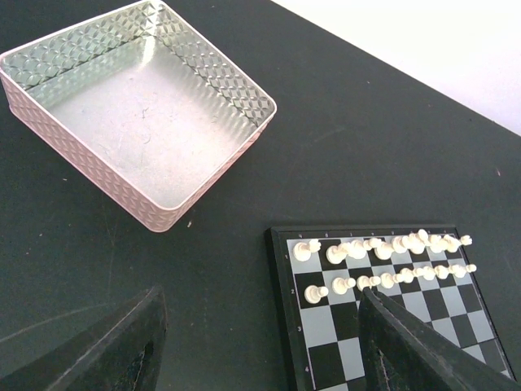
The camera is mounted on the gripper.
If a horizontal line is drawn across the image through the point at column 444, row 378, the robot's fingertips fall above it.
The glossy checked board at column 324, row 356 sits 212mm from the gripper's fingertips.
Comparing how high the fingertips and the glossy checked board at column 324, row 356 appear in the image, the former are higher.
